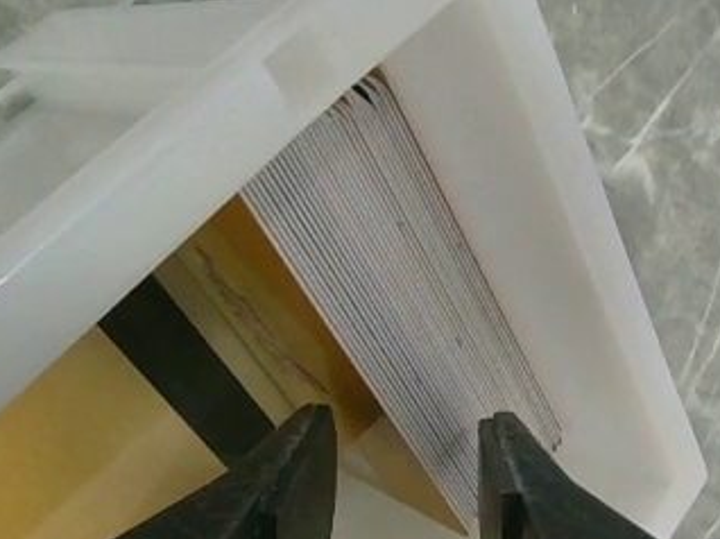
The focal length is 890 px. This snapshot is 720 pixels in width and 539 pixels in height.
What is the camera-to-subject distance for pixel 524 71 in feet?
0.38

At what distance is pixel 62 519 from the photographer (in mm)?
153

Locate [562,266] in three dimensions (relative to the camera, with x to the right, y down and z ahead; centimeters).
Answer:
(3.2, -0.1, 13.8)

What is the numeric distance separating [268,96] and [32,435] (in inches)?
3.24

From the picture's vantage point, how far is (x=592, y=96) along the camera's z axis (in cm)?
24.4

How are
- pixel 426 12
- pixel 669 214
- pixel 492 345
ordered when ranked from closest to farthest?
pixel 426 12, pixel 492 345, pixel 669 214

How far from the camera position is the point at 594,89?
0.24 m

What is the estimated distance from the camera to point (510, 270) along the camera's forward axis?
0.14 m

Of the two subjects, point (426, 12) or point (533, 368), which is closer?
point (426, 12)

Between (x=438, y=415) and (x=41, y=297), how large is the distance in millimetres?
85

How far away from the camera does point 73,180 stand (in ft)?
0.28

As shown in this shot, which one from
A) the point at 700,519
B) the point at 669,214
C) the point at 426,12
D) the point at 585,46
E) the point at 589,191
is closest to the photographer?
the point at 426,12

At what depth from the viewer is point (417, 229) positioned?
0.14 m

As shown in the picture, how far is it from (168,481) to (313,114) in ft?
0.30

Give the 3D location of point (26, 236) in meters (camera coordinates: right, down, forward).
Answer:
(-0.029, -0.003, 0.081)

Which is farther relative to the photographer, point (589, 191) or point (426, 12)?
point (589, 191)

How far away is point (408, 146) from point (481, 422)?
4.6cm

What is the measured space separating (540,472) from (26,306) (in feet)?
0.20

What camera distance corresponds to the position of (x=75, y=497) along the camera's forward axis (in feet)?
0.50

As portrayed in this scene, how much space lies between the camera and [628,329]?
0.476 feet

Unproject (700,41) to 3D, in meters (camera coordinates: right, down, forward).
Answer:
(0.106, -0.071, 0.272)

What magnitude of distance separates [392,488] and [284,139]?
3.96 inches

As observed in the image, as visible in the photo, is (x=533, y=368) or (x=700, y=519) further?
(x=700, y=519)
